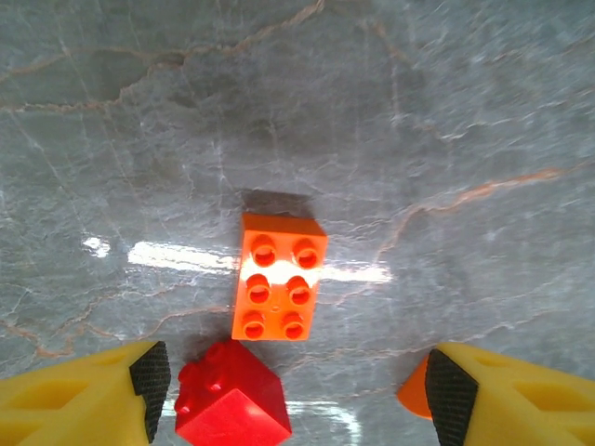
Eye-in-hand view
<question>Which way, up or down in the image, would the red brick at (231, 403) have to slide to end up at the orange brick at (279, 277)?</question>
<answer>up</answer>
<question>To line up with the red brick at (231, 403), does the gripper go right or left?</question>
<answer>left</answer>
